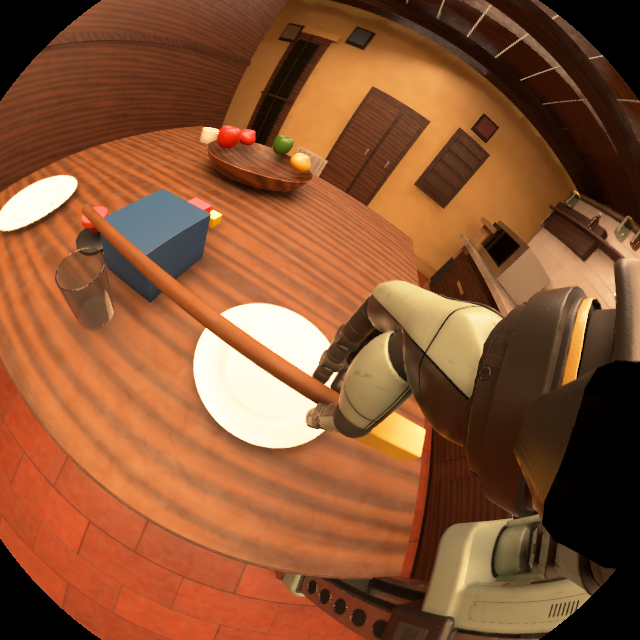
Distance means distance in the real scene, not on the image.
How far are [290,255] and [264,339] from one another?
27.2cm

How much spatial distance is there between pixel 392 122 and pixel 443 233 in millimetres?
1691

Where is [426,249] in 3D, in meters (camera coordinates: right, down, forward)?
(1.587, -1.051, 3.128)

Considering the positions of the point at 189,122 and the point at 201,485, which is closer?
the point at 201,485

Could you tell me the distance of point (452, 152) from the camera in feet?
6.60

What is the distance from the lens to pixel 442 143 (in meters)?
2.06

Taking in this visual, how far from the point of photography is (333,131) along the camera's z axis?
2.36m

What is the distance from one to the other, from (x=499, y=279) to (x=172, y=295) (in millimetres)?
2520

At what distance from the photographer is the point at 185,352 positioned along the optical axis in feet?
1.05

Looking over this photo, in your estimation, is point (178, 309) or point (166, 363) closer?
point (166, 363)

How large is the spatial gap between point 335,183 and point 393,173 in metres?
0.79

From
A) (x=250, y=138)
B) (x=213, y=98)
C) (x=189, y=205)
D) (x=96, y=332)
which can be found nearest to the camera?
(x=96, y=332)

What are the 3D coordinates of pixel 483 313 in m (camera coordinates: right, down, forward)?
(0.052, -0.002, 0.062)

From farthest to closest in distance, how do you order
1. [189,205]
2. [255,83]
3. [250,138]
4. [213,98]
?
[255,83] → [213,98] → [250,138] → [189,205]

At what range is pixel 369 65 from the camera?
1586 millimetres

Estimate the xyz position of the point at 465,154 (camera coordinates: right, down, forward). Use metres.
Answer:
(1.790, -2.036, 1.966)

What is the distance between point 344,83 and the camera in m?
1.85

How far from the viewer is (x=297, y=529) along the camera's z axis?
23.8 centimetres

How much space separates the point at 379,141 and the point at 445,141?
34.14 inches

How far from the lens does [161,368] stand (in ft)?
0.94

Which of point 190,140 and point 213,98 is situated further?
point 213,98

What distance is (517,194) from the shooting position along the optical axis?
2064mm

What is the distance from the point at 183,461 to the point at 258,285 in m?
0.36
